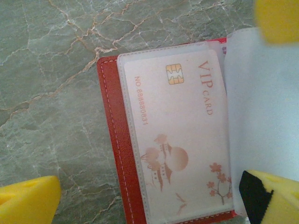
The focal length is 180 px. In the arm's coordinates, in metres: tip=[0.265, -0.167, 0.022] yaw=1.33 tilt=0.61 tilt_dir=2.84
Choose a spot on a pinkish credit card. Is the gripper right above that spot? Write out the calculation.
Pinkish credit card: at (182, 135)
Where the gripper would land: (148, 176)
Error right in the picture ~ 0.020 m
Error up in the picture ~ 0.022 m
Picture right, in the arm's axes = (cos(yaw), sin(yaw)) = (cos(1.33), sin(1.33)) = (0.238, 0.971)
Picture up, in the arm's axes = (-sin(yaw), cos(yaw)) = (-0.971, 0.238)
Move = error right * picture right + error up * picture up = 0.020 * (0.238, 0.971) + 0.022 * (-0.971, 0.238) = (-0.017, 0.025) m
Goal = tip + move = (0.265, -0.167) + (-0.017, 0.025) = (0.248, -0.142) m
Distance to move = sqrt((-0.017)**2 + 0.025**2) = 0.030 m
Lined up (within 0.02 m)? 0.030 >= 0.02, so no
